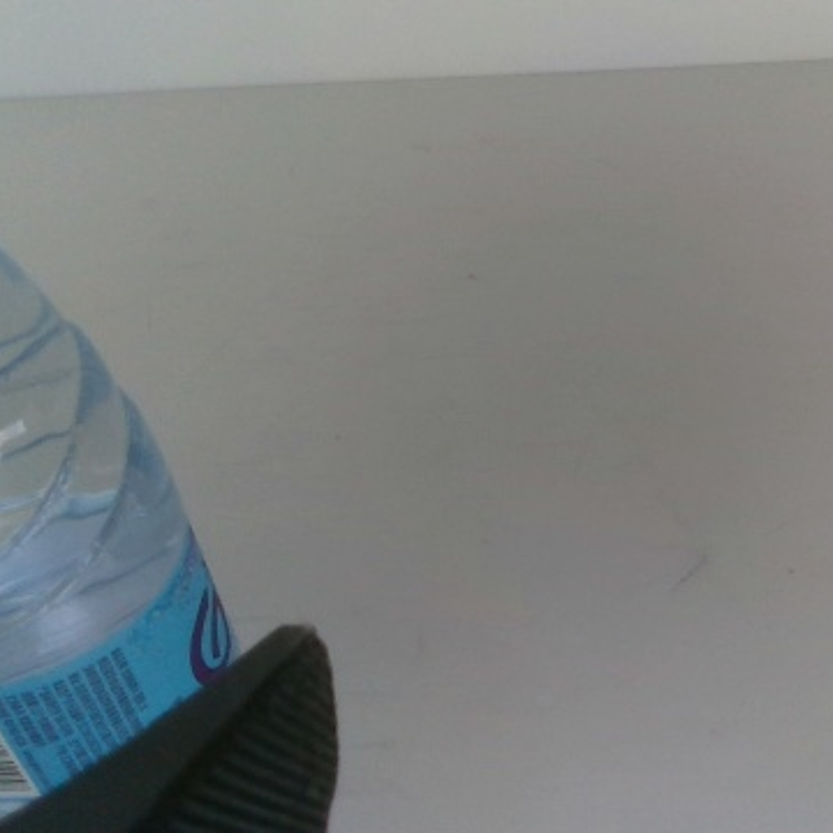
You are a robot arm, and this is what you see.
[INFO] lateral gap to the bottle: 10 centimetres left
